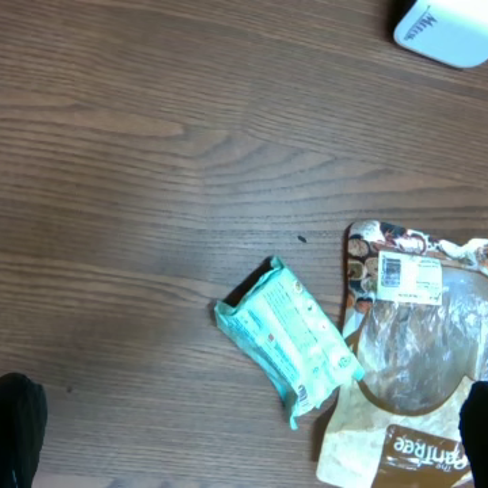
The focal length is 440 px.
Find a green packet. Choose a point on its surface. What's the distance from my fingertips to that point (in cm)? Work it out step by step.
Where the fingertips would meet: at (245, 400), depth ≈ 9.5 cm
Green packet: at (279, 327), depth ≈ 34.0 cm
Ahead = object depth - fingertip depth = 34.0 - 9.5 = 24.5 cm
Right of the fingertips ≈ 2.4 cm
Down from the fingertips ≈ 3.0 cm
Straight-line distance = sqrt(ahead^2 + right^2 + down^2) = sqrt(24.5^2 + 2.4^2 + 3.0^2) = 24.8 cm
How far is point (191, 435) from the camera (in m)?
0.353
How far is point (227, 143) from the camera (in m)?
0.363
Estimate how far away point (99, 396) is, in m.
0.339
